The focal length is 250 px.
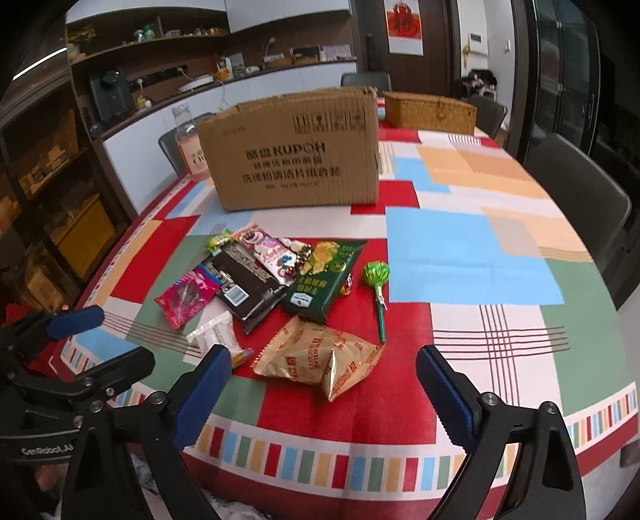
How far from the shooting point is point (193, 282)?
0.23m

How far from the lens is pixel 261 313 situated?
220 millimetres

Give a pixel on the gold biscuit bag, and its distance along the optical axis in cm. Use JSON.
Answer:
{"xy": [320, 356], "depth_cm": 15.8}

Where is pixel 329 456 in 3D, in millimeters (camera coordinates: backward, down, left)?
(-141, 128, -4)

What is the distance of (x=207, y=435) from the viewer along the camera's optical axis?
0.15 meters

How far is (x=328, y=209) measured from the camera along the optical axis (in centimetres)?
33.2

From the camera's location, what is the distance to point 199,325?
0.23 m

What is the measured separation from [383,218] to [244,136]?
20.7 cm

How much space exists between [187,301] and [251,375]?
10.7 cm

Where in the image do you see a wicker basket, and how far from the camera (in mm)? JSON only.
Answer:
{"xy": [431, 111], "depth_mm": 514}

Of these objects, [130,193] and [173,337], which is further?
[130,193]

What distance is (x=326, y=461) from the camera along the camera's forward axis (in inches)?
5.44

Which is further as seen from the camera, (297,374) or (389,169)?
(389,169)

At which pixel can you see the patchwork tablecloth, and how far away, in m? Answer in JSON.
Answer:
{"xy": [472, 255], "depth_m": 0.247}

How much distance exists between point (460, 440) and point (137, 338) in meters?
0.31

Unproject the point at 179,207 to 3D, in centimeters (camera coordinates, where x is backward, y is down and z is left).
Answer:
(-41.8, -13.7, 28.7)

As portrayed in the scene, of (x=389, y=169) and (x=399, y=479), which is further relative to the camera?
(x=389, y=169)

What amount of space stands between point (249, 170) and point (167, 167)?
1071mm

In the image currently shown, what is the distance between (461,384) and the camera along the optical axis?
0.08 meters

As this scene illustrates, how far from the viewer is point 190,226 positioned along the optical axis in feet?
1.18
